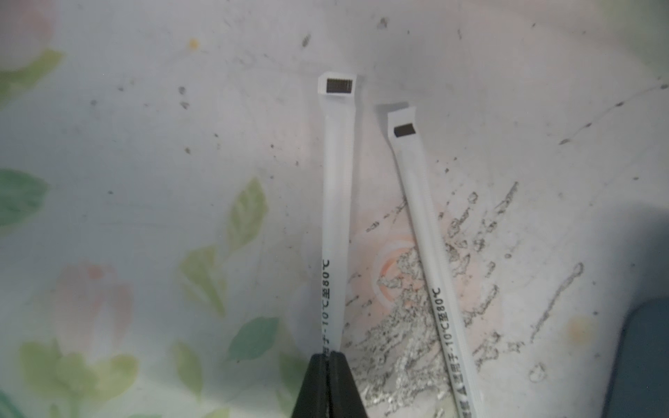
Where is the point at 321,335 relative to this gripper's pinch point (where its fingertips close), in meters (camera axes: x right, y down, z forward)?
(-0.002, -0.004, 0.010)

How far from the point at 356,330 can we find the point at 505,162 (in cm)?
9.7

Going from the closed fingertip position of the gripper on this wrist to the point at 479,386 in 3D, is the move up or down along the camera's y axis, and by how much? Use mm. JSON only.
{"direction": "down", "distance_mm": 18}

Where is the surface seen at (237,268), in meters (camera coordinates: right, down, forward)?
(-0.040, 0.019, 0.105)

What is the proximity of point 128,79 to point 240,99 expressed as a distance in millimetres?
50

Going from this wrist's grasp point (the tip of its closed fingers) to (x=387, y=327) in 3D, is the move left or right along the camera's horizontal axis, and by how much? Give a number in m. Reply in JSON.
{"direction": "right", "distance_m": 0.027}

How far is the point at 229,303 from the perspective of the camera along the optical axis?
0.105 meters

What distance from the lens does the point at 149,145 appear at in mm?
104

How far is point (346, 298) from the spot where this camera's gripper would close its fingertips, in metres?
0.023

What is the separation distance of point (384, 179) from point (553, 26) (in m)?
0.099

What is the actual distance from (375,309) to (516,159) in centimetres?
8.9

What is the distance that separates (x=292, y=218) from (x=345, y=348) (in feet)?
0.194

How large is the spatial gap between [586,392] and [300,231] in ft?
0.478

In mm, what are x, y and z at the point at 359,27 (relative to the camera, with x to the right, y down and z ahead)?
(15, -82, 105)

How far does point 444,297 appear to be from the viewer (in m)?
0.102

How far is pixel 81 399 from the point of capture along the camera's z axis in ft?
0.343

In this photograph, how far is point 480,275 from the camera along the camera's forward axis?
0.105 meters

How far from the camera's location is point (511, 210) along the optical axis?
10.5 cm

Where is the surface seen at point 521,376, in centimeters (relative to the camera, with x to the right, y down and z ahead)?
(8.8, 6.4, 10.5)

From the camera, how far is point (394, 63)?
4.13 inches

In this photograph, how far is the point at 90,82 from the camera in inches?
4.09

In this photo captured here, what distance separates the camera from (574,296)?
0.344 ft
